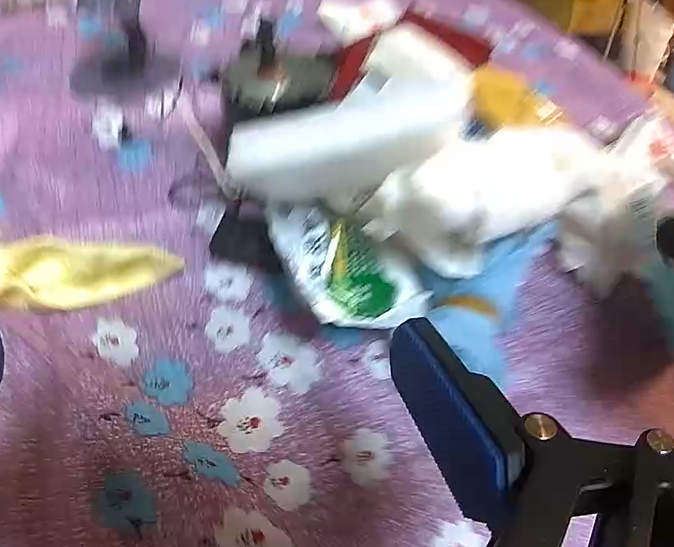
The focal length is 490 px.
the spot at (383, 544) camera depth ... 14.8 cm
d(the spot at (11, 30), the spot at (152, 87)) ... 19.5 cm
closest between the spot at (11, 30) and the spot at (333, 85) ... the spot at (333, 85)
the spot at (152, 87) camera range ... 29.6 cm
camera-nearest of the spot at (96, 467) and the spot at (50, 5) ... the spot at (96, 467)
